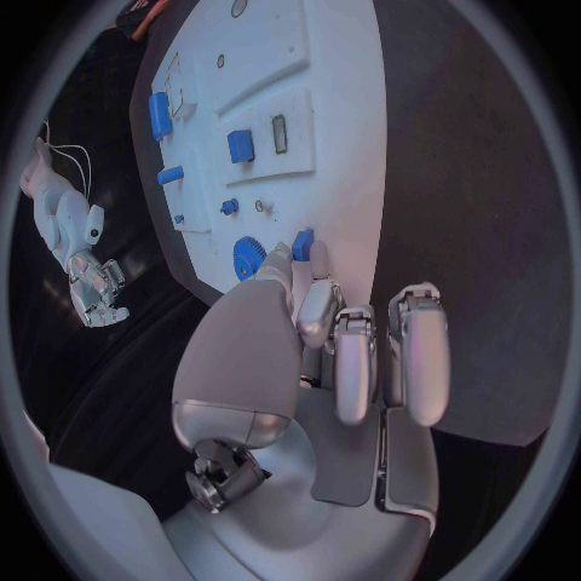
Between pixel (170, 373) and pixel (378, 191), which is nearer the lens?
Pixel (378, 191)
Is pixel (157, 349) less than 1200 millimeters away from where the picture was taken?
Yes
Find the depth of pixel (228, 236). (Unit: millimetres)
Around 221 millimeters
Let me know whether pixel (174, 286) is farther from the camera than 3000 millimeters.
No
